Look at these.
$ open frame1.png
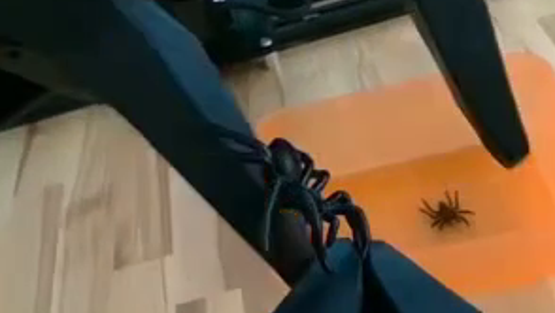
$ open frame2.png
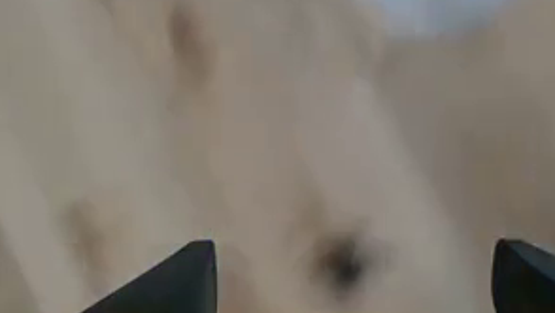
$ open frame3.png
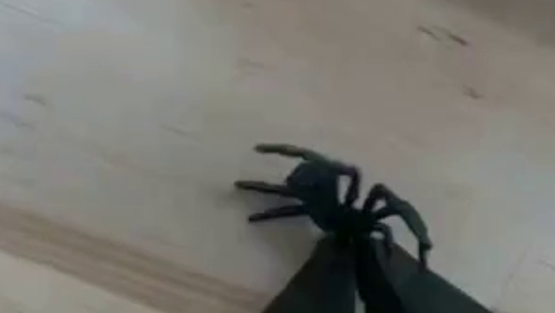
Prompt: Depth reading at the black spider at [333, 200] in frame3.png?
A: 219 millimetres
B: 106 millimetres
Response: B

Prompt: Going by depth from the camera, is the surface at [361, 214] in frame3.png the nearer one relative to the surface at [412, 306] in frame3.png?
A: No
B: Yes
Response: A

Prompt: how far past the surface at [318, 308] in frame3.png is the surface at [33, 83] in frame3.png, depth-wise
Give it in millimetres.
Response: 25 millimetres

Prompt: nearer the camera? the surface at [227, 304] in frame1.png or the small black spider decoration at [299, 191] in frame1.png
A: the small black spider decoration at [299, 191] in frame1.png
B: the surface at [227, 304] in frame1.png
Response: A

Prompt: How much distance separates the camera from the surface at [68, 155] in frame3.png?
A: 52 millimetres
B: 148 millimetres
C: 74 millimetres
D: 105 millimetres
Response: D

